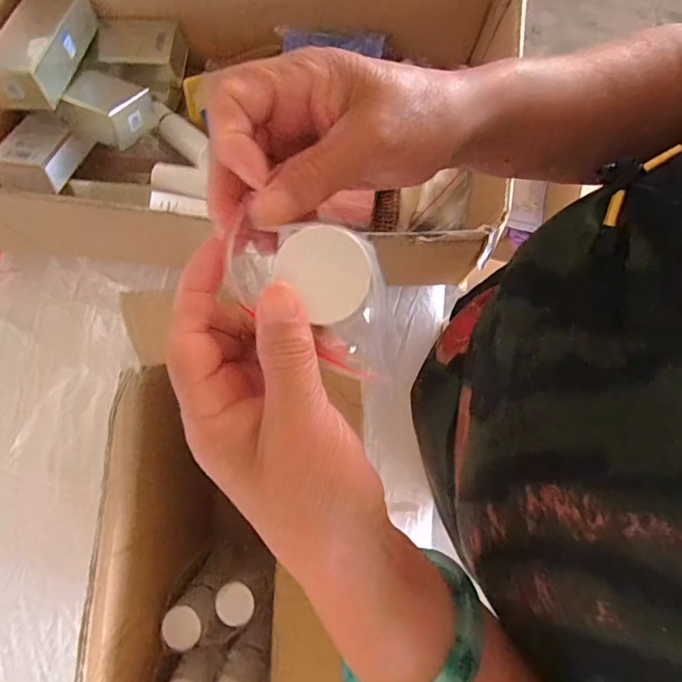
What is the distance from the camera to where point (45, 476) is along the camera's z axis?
26.02 inches

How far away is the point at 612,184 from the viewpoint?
0.219 metres

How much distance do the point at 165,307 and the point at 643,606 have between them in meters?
0.345

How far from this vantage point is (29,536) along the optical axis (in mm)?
656

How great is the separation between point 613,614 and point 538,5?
72.39 inches

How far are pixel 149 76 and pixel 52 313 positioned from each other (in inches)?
15.20

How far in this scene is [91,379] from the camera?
0.664m

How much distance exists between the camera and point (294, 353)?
17.5 cm

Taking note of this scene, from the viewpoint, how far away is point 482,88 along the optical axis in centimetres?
21.7

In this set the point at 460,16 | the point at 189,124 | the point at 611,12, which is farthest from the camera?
the point at 611,12

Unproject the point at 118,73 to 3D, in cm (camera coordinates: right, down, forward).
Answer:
(-33.0, -39.8, 67.2)

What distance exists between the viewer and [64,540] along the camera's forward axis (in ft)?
2.153

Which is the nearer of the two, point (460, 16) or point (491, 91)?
point (491, 91)

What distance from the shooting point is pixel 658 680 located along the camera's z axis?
169mm

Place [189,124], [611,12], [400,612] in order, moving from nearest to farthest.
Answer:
[400,612] → [189,124] → [611,12]

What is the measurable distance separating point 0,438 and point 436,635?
2.306ft

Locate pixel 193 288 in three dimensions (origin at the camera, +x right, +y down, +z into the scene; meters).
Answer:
(-0.058, -0.021, 0.185)

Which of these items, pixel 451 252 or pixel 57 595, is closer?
pixel 451 252

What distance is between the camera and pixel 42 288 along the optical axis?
27.65 inches

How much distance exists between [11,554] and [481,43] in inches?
37.52

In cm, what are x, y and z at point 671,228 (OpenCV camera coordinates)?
(13.5, -4.7, 19.6)

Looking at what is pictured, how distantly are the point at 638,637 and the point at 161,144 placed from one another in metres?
0.795

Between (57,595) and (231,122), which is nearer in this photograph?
(231,122)
